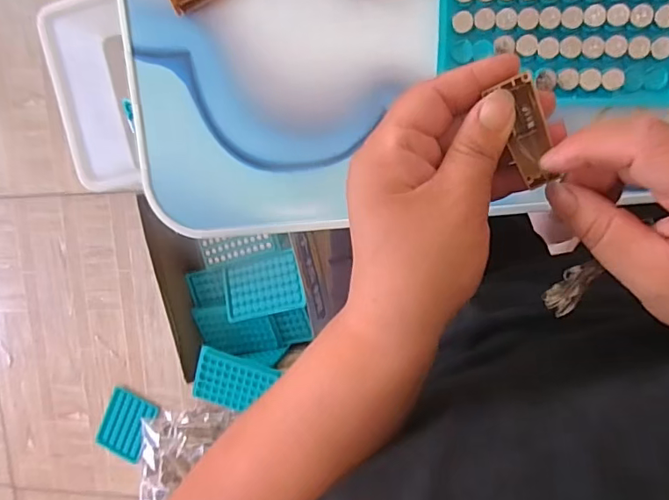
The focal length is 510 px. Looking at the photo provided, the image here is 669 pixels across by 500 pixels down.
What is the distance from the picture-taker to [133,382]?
0.997 meters

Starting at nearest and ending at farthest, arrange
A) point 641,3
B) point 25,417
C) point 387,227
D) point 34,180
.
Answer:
point 387,227 < point 641,3 < point 34,180 < point 25,417

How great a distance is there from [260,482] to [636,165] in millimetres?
211

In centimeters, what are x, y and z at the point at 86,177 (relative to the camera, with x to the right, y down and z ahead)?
(-39.1, -11.5, 81.3)

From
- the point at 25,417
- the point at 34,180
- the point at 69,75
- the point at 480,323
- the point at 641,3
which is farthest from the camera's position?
the point at 25,417

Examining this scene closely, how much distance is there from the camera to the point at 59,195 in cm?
95.1

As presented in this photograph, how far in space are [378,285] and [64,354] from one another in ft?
3.250

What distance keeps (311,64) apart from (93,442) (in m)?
0.994

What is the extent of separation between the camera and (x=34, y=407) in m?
1.049

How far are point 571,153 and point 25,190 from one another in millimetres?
1020

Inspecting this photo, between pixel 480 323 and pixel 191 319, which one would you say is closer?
pixel 480 323

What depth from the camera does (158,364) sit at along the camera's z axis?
97.7 centimetres

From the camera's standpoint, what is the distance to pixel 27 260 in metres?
0.995

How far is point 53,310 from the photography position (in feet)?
3.303

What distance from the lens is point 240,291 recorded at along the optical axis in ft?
2.762

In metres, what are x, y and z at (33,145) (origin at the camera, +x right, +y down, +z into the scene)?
(-0.551, -0.194, 0.946)

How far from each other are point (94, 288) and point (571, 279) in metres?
0.937

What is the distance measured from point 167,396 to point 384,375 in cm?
86.7

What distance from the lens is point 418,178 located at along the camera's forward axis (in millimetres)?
208

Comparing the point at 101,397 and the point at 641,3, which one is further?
the point at 101,397

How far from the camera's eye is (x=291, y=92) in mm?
313

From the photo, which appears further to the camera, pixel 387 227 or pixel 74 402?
pixel 74 402

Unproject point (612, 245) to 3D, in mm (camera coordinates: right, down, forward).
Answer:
(115, -2, 205)
